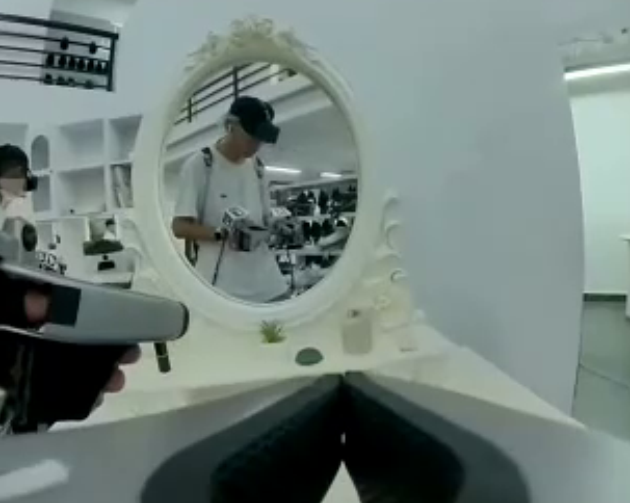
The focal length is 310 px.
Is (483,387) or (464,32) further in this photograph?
(464,32)

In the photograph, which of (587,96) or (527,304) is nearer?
(527,304)

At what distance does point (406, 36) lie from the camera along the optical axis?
2.635 ft

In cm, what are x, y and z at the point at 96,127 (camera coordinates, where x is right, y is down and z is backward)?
(-143.7, -76.6, -174.7)

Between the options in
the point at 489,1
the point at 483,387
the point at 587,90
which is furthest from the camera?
the point at 587,90

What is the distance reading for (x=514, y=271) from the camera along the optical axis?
0.73 m

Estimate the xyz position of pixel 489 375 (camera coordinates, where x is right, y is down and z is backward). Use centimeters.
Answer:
(37.0, 27.6, -60.4)

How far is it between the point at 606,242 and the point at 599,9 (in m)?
2.04

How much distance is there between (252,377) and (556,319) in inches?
29.60

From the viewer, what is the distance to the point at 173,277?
65.5cm

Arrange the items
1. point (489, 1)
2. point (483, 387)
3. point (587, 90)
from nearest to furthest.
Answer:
point (483, 387) < point (489, 1) < point (587, 90)

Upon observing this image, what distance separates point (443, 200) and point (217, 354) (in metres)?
0.68

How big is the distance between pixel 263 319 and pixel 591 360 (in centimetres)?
239.0

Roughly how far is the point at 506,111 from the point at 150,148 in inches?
34.54

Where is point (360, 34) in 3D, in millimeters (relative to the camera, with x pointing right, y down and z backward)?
(143, -723, -893)

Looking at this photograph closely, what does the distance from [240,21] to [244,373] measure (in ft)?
2.38

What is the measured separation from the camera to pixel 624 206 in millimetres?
2097

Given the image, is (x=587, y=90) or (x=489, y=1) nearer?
(x=489, y=1)

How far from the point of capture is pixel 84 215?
1827 millimetres

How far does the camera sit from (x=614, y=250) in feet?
7.25

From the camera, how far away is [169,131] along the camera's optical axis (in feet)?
2.10

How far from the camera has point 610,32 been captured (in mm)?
1433

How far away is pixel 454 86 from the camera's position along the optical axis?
0.75 m
